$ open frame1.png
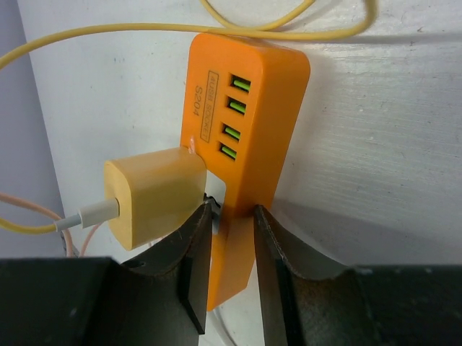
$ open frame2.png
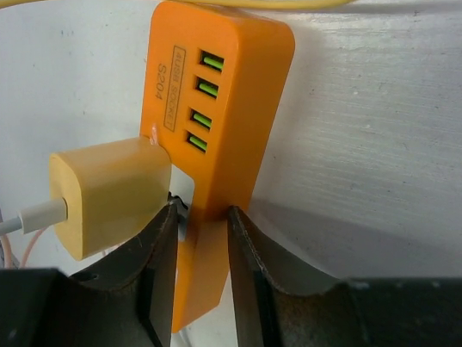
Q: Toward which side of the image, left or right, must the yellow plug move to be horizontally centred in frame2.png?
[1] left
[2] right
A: [2] right
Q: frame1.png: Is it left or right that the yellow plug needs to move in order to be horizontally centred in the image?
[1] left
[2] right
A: [2] right
